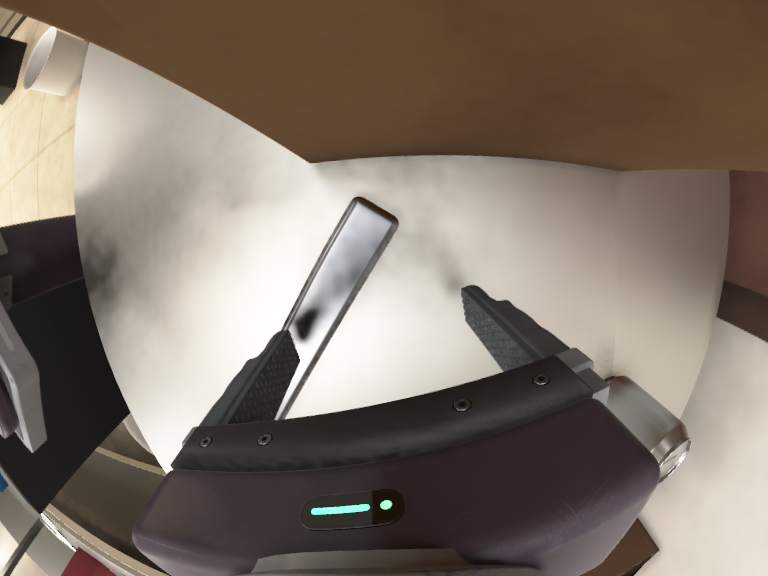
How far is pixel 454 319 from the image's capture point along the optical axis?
218 millimetres

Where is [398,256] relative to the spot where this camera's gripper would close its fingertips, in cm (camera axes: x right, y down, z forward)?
(1.4, -4.6, 2.1)

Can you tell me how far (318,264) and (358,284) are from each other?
0.095ft

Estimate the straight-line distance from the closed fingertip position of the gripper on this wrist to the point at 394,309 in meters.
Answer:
0.034

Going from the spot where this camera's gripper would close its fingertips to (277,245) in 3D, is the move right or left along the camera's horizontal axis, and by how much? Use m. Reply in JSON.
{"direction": "left", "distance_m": 0.071}

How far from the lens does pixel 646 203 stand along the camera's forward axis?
0.195 m

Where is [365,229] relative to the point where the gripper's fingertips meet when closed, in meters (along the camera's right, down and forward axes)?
(-0.007, -0.060, -0.003)

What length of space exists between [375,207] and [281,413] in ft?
0.575

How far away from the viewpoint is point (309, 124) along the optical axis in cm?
9.6

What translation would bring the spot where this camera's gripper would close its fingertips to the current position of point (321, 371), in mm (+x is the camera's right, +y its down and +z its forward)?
(-46, 42, 43)

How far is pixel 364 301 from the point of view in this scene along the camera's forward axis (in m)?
0.213

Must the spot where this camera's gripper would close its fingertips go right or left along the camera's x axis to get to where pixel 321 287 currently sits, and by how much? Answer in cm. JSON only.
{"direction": "left", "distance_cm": 3.7}

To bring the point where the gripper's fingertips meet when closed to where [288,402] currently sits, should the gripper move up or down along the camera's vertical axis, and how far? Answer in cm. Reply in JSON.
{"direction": "down", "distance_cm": 6.6}

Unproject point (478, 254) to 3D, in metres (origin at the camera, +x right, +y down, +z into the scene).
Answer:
(0.068, -0.024, 0.206)

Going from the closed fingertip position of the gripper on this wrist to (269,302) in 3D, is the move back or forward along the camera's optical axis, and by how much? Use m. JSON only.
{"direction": "forward", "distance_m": 0.027}

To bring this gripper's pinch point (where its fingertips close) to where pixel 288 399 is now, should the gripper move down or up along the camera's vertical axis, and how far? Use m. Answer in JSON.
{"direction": "down", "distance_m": 0.063}

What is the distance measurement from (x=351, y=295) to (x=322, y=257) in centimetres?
3.1

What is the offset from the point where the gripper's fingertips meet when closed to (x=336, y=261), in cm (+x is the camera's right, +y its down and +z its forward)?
(-2.6, -4.1, 0.2)

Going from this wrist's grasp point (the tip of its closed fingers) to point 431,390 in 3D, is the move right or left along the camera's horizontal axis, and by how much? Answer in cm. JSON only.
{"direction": "right", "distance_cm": 4.4}

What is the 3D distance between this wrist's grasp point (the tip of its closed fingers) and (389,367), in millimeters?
59
